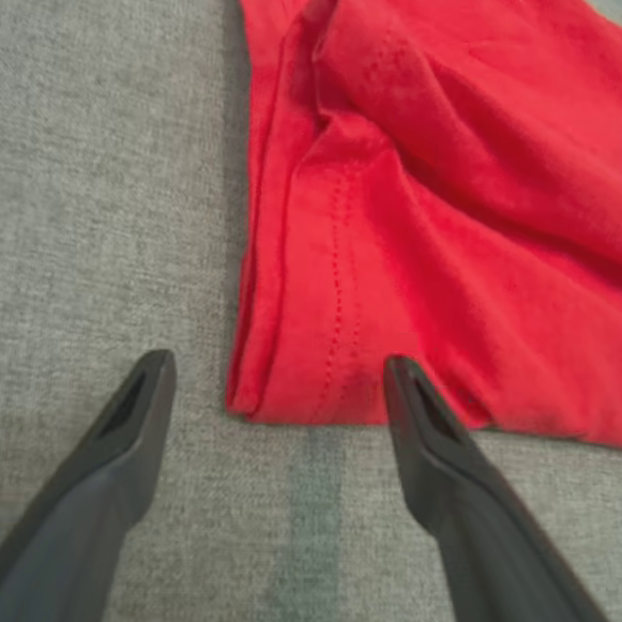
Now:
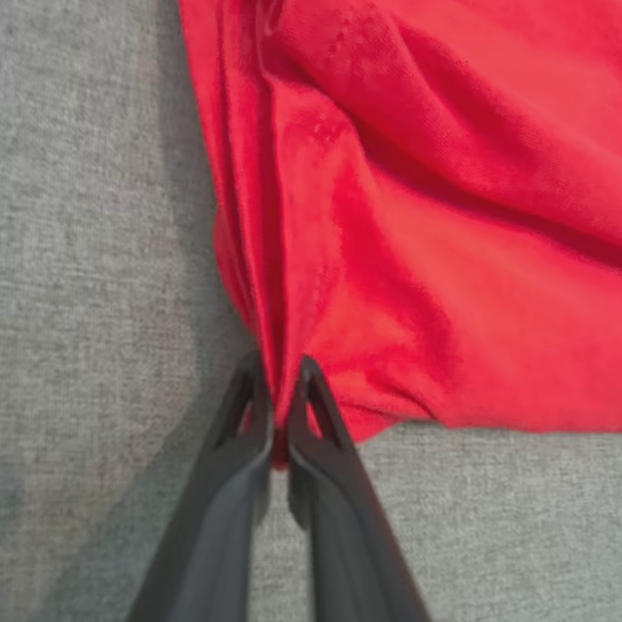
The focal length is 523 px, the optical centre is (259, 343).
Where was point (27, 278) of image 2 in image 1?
[102, 279]
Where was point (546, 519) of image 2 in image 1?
[590, 545]
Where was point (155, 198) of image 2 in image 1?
[214, 219]
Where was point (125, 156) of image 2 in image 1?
[189, 183]
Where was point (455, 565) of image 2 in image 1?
hidden
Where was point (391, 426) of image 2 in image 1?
hidden
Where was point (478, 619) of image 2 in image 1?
out of view
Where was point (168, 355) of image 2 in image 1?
[220, 353]
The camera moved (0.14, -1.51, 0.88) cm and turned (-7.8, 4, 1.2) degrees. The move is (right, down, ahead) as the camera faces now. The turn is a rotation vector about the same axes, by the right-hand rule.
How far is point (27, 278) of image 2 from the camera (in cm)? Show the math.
In image 1: (102, 279)
Lens distortion: small
With the camera's turn undone = (102, 279) rotated by (7.8, -4, -1.2) degrees = (54, 206)
Disparity in y = 206 − 278 = -72 px
Pixels from centre = 206 − 343 = -137 px
Depth = (focal length × move down − pixels from centre × move ahead) / disparity = (523 × (-1.51) − (-137) × 0.88) / (-72) = (-789.73 − (-120.56)) / (-72) = -669.17 / (-72) = 9.3 cm
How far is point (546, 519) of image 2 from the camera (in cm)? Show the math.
In image 1: (590, 545)
Lens distortion: too large to triangulate
Estimated depth ≈ 14.0 cm
